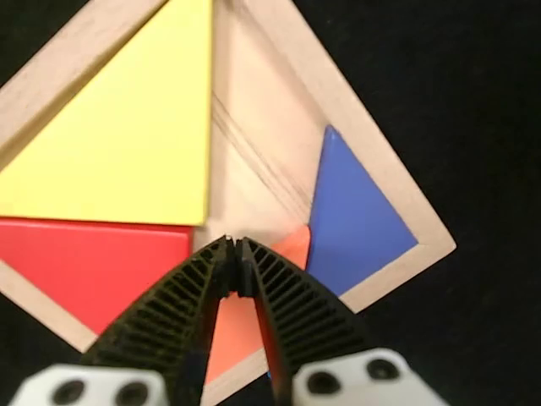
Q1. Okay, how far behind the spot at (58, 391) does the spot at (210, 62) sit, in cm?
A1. The spot at (210, 62) is 3.5 centimetres farther back.

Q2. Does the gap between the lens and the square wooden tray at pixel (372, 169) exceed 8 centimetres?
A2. Yes

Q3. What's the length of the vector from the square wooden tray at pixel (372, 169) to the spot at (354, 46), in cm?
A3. 3.6 centimetres

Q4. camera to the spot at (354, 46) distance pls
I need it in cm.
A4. The spot at (354, 46) sits about 10.9 centimetres away.

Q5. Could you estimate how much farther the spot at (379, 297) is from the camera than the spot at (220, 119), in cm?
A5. I'd say 2.2 centimetres.

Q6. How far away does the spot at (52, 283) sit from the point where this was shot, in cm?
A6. Roughly 12.6 centimetres from the viewpoint.

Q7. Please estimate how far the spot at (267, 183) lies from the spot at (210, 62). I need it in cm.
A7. Roughly 4.0 centimetres.

